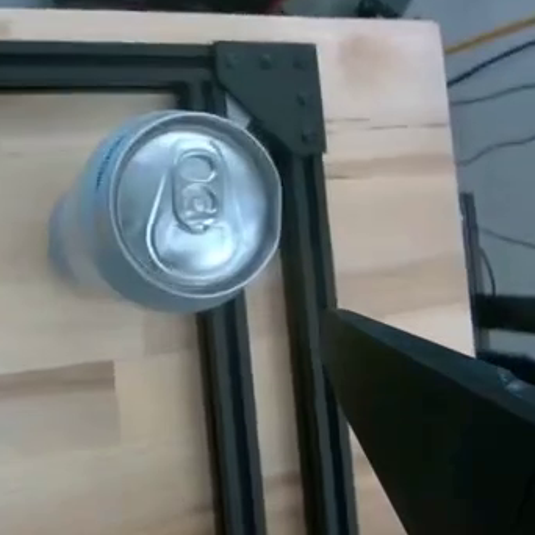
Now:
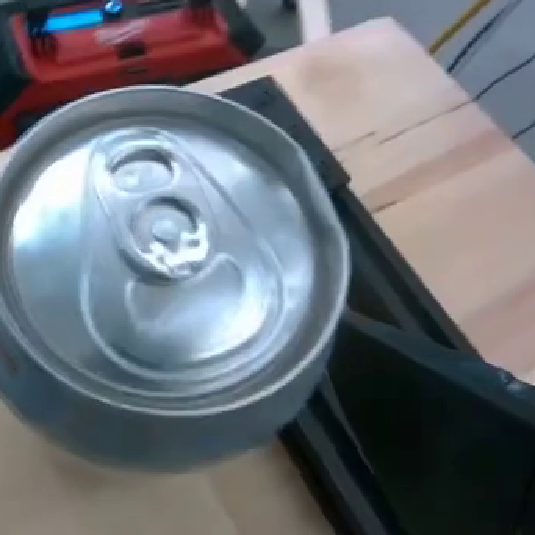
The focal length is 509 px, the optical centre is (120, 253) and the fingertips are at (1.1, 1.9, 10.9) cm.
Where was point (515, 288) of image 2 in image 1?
[387, 267]
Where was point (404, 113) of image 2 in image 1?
[396, 113]
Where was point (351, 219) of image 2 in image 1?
[310, 179]
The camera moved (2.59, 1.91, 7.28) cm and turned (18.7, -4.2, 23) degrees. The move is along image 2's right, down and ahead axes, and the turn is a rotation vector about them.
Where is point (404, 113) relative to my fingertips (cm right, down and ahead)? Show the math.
In image 1: (396, 113)
Lens distortion: small
Corrected for the turn = (396, 113) rotated by (-18.7, 4.2, -23) degrees = (381, 176)
Disparity in y = 176 - 113 = 63 px
Pixels from centre = 176 - 253 = -77 px
Depth = (focal length * move down - pixels from centre * move ahead) / disparity = (509 * 1.91 - (-77) * 7.28) / 63 = (972.19 - (-560.56)) / 63 = 1532.75 / 63 = 24.3 cm
Right of the camera = (x - centre x) * depth / focal length = (404 - 120) * 24.3 / 509 = 13.6 cm
Down from the camera = (y - centre y) * depth / focal length = (113 - 253) * 24.3 / 509 = -6.7 cm
From the fingertips = (right, down, depth) - fingertips = (13.6, -6.7, 24.3) - (1.1, 1.9, 10.9) = (12.5, -8.6, 13.4) cm
Between the fingers? no
